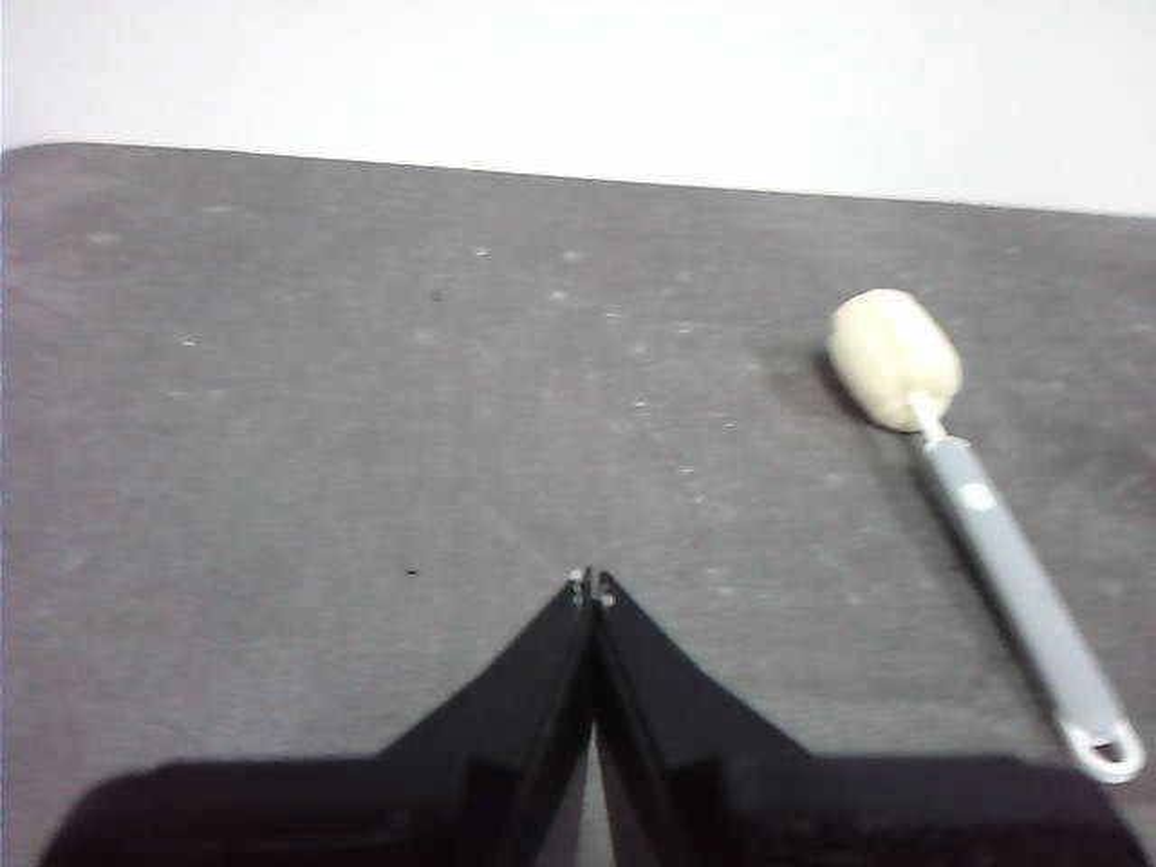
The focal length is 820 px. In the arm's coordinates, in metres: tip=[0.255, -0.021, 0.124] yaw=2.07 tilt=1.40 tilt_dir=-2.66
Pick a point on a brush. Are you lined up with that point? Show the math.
Brush: pixel (985, 524)
Going straight down, the gripper lands: below the picture
Gap right in the picture ≈ 0.171 m
Gap up in the picture ≈ 0.169 m
Picture right, in the arm's axes = (cos(yaw), sin(yaw)) = (cos(2.07), sin(2.07)) = (-0.479, 0.878)
Picture up, in the arm's axes = (-sin(yaw), cos(yaw)) = (-0.878, -0.479)
Move = gap right × picture right + gap up × picture up = 0.171 × (-0.479, 0.878) + 0.169 × (-0.878, -0.479) = (-0.230, 0.069) m
Target = tip + move = (0.255, -0.021) + (-0.230, 0.069) = (0.025, 0.048) m
Distance to move = √((-0.230)² + 0.069²) = 0.240 m
Lined up (within 0.02 m)? 0.240 ≥ 0.02, so no
